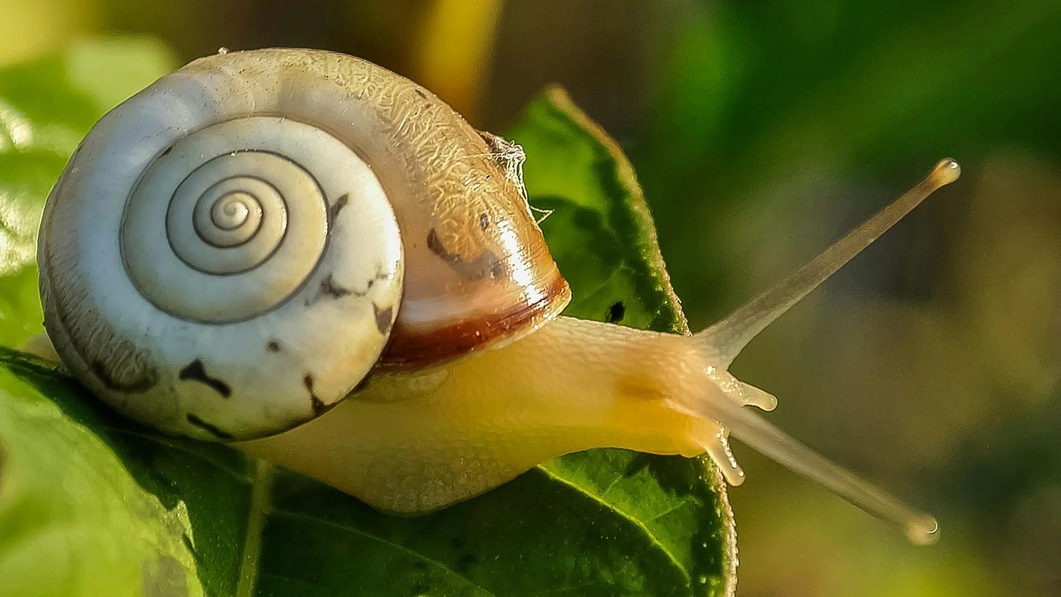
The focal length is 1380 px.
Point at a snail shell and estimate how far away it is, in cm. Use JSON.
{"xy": [284, 241], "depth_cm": 3.8}
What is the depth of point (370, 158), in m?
0.040
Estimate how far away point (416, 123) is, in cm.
4.0
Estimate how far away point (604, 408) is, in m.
0.042
